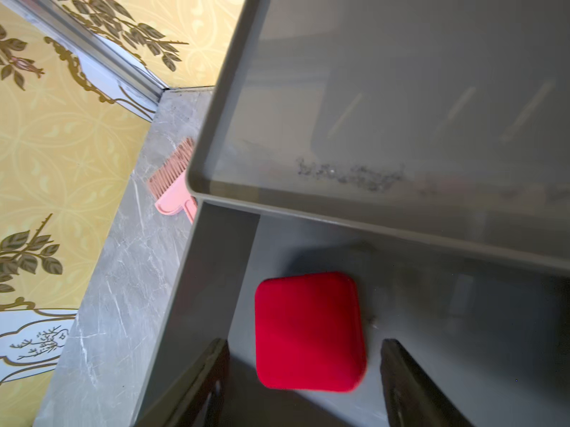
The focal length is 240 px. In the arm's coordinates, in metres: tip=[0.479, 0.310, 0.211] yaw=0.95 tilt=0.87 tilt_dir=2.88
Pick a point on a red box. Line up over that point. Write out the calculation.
Red box: pixel (308, 333)
Spot straight below the gripper: (317, 345)
Error right in the image ~ -0.004 m
Error up in the image ~ 0.004 m
Image right, in the arm's axes = (cos(yaw), sin(yaw)) = (cos(0.95), sin(0.95)) = (0.582, 0.813)
Image up, in the arm's axes = (-sin(yaw), cos(yaw)) = (-0.813, 0.582)
Move = error right * image right + error up * image up = -0.004 * (0.582, 0.813) + 0.004 * (-0.813, 0.582) = (-0.006, -0.001) m
Target = tip + move = (0.479, 0.310) + (-0.006, -0.001) = (0.473, 0.309) m
Length of the move = sqrt((-0.006)**2 + (-0.001)**2) = 0.006 m
Lined up before moving (within 0.02 m)? 0.006 < 0.02, so yes
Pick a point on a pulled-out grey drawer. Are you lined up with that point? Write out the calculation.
Pulled-out grey drawer: pixel (210, 282)
Spot straight below the gripper: (317, 345)
Error right in the image ~ -0.068 m
Error up in the image ~ 0.028 m
Image right, in the arm's axes = (cos(yaw), sin(yaw)) = (cos(0.95), sin(0.95)) = (0.582, 0.813)
Image up, in the arm's axes = (-sin(yaw), cos(yaw)) = (-0.813, 0.582)
Move = error right * image right + error up * image up = -0.068 * (0.582, 0.813) + 0.028 * (-0.813, 0.582) = (-0.062, -0.039) m
Target = tip + move = (0.479, 0.310) + (-0.062, -0.039) = (0.417, 0.271) m
Length of the move = sqrt((-0.062)**2 + (-0.039)**2) = 0.073 m
Lined up (within 0.02 m)? 0.073 >= 0.02, so no
